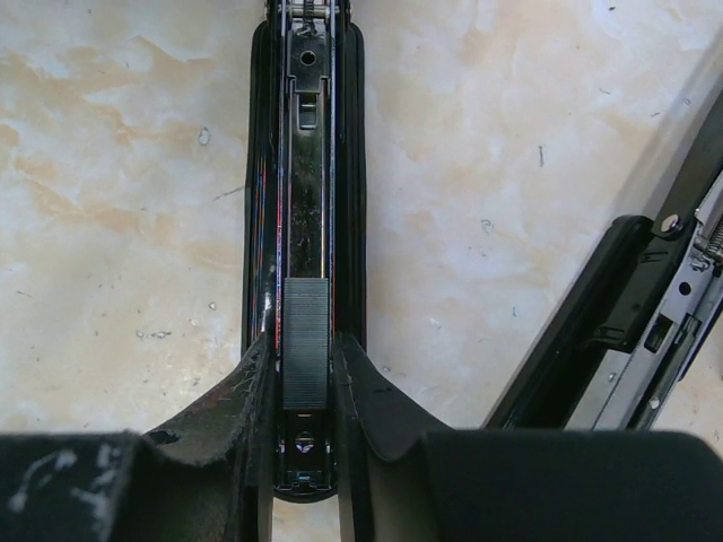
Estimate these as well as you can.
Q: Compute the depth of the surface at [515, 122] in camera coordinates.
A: I'd say 17.3 centimeters.
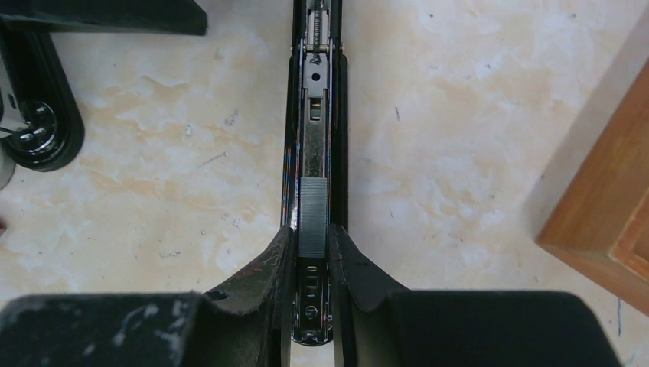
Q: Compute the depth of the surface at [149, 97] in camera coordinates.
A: I'd say 18.6 centimeters.
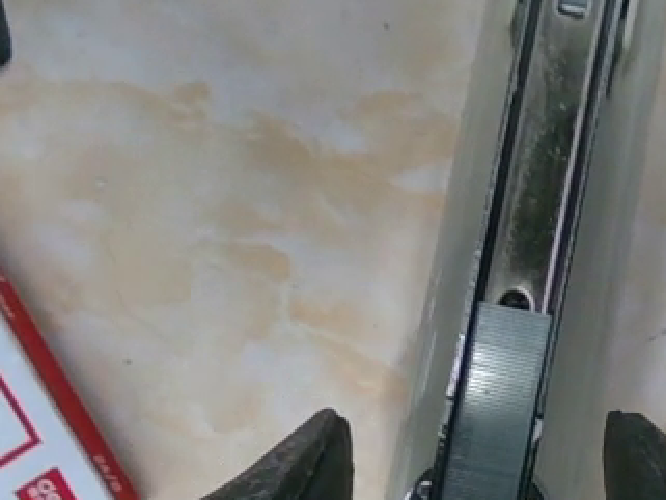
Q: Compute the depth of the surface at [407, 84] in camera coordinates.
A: I'd say 17.6 centimeters.
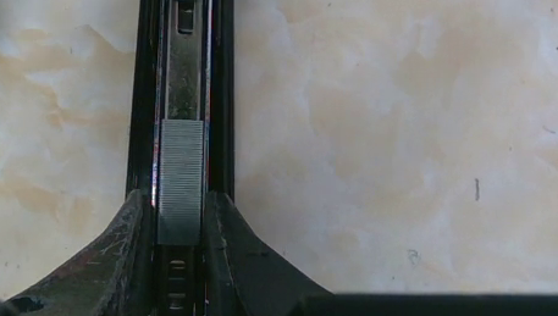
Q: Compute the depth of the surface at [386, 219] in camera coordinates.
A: I'd say 18.0 centimeters.
